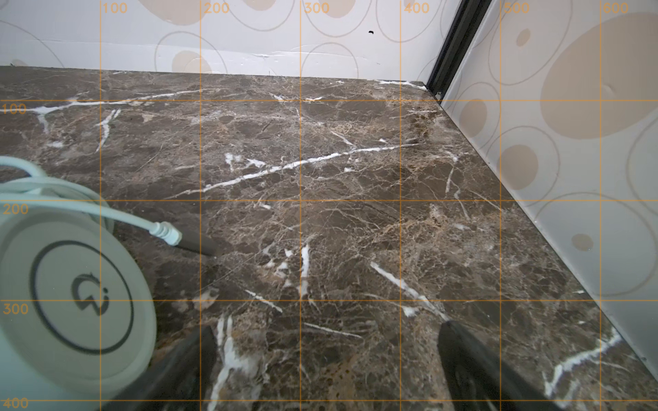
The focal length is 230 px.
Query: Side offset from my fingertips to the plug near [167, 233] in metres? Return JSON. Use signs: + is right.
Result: {"right_m": -0.092}
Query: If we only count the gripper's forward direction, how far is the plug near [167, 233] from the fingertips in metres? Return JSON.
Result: {"estimate_m": 0.051}
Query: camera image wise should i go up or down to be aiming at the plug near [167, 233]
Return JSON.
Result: {"estimate": "up"}
